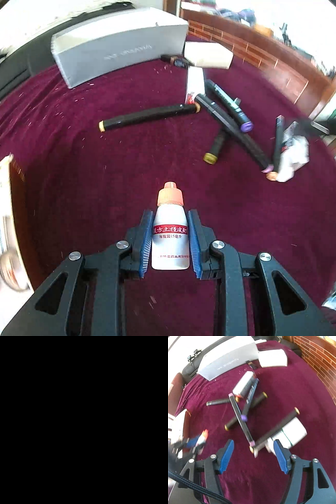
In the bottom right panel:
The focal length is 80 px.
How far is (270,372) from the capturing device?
0.753 feet

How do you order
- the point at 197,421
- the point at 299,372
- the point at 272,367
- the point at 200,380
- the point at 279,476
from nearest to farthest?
the point at 279,476, the point at 299,372, the point at 272,367, the point at 197,421, the point at 200,380

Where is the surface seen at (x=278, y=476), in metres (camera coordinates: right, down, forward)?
(0.059, 0.129, 0.139)

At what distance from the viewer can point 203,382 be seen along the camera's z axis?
14.18 inches

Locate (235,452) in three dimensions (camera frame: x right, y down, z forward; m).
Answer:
(-0.041, 0.082, 0.189)

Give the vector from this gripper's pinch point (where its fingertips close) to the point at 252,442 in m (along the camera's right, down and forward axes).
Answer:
(-0.004, 0.009, 0.040)

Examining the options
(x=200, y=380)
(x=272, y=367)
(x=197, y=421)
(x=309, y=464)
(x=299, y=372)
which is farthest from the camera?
(x=200, y=380)

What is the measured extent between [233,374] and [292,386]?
0.240 meters

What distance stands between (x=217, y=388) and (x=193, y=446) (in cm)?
24.4

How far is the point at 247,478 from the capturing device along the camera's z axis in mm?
159

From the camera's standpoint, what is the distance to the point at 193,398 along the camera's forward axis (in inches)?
14.06

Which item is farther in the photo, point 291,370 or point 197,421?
point 197,421

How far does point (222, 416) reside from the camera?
23.7 cm

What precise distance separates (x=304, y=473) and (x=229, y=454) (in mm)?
167

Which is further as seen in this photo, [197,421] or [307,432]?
[197,421]

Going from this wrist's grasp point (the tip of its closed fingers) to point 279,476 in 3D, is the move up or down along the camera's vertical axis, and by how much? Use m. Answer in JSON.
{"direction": "down", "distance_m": 0.088}

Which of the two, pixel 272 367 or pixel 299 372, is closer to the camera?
pixel 299 372

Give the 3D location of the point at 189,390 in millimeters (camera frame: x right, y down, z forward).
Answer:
(-458, -217, 421)

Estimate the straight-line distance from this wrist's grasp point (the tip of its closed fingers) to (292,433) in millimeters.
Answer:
71

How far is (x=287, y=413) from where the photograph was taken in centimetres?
17.5

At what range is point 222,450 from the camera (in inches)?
3.37

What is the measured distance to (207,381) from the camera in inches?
13.70

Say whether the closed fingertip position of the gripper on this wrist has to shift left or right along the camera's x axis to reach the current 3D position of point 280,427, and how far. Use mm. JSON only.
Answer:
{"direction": "right", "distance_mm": 53}

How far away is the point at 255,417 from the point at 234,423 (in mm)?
57

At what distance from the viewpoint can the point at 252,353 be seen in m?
0.234

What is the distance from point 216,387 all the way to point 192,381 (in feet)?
1.469

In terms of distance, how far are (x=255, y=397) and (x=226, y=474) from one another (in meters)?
0.234
